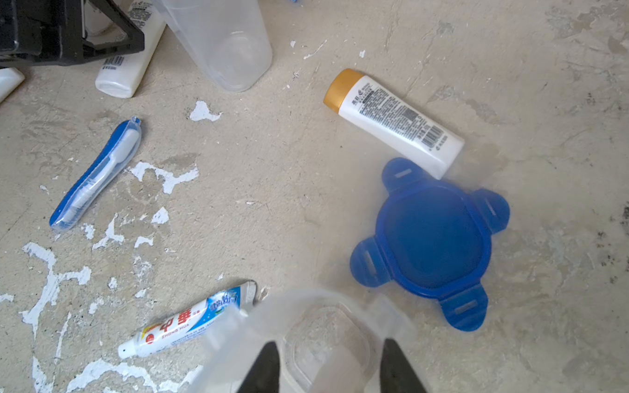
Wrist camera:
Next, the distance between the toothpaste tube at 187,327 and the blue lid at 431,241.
The estimated distance from the blue lid at 431,241 to the toothpaste tube at 187,327 is 18.9 cm.
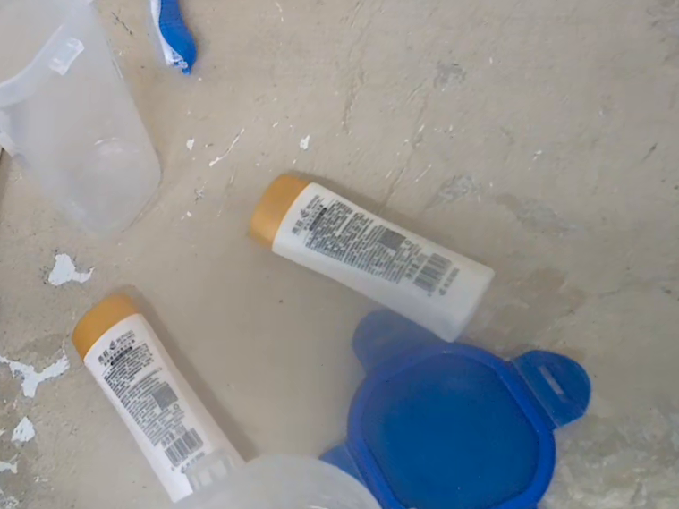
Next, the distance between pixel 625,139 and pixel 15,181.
The estimated distance from pixel 15,181 to pixel 625,139 is 35.3 cm.
